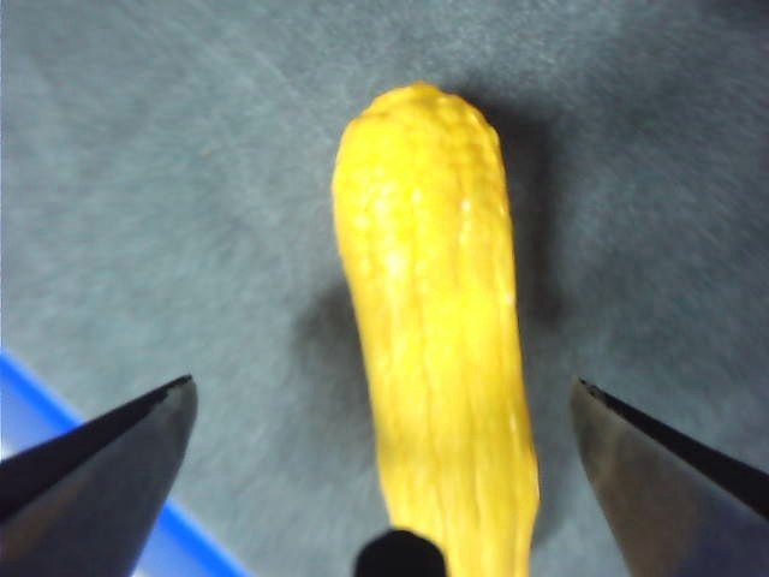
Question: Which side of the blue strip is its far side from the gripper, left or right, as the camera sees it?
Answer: left

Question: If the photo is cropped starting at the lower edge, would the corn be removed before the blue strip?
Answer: no

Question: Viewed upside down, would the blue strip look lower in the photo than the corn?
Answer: no

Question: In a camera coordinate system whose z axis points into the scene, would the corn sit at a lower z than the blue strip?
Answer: yes

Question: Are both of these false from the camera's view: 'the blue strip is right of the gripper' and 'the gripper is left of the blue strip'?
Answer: yes

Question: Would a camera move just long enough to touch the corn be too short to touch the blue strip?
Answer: yes

